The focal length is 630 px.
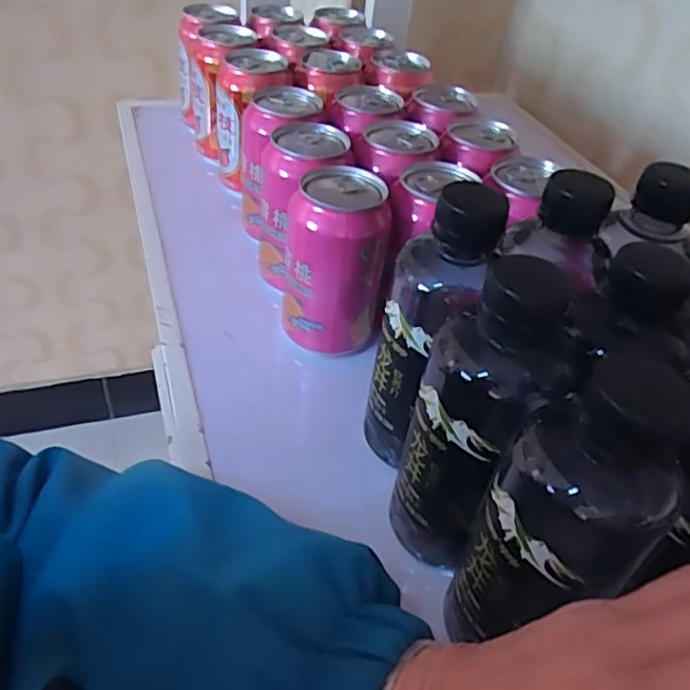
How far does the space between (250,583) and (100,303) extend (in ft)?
3.510

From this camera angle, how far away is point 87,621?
23.9 cm

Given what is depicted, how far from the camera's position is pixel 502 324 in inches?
9.58

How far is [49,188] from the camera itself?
1014 millimetres

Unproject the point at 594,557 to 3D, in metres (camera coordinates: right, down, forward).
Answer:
(0.084, 0.072, 0.214)

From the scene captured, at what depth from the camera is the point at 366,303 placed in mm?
409

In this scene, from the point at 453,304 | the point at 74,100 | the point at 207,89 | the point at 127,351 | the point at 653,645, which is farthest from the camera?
the point at 127,351

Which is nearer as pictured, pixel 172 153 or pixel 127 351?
pixel 172 153

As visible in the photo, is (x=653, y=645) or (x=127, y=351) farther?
(x=127, y=351)

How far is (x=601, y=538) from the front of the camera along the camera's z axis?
211 mm

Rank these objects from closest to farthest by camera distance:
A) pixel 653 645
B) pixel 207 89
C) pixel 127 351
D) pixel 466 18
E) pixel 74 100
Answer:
pixel 653 645
pixel 207 89
pixel 466 18
pixel 74 100
pixel 127 351

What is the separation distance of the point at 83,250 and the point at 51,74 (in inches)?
11.57

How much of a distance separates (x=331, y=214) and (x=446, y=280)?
102 millimetres

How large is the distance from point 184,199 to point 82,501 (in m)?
0.490

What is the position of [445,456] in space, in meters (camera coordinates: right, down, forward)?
(0.043, 0.048, 0.272)

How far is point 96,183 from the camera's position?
101.8 centimetres

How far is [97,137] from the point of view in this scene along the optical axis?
98.7 cm

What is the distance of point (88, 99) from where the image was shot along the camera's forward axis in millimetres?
954

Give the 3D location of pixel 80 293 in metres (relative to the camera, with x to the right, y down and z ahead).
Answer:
(-0.488, -0.095, 1.169)

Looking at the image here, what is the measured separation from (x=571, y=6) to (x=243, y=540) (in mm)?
763

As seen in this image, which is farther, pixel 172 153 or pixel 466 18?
pixel 466 18

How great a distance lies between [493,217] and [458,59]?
0.639 meters

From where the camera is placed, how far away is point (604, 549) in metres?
0.213
